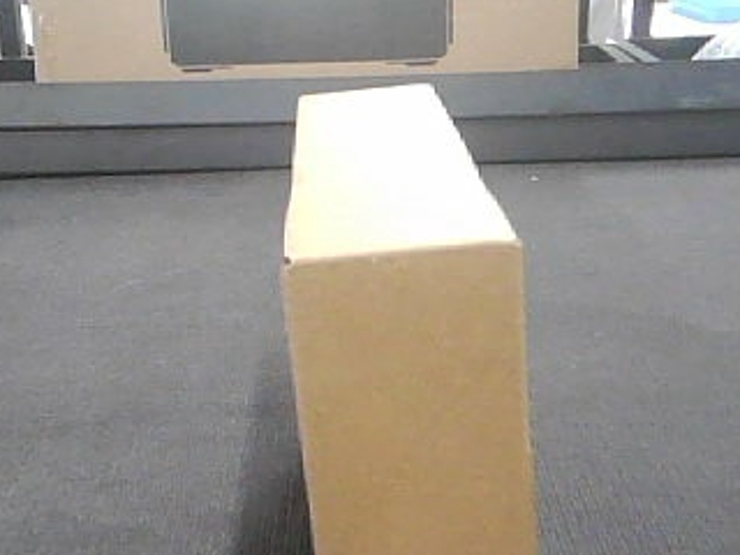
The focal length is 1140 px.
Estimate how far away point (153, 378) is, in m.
0.571
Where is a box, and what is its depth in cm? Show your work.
Position in the image: (405, 260)
Edges: (296, 403), (527, 391)
Span in the image = √((527 - 296)² + (403 - 391)²) = 231 px
True span ≈ 5.0 cm
Distance = focal length × true span / span in the image = 1140 × 5.0 / 231 = 24.7 cm
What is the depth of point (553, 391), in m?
0.540
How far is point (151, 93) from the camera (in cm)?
95.9
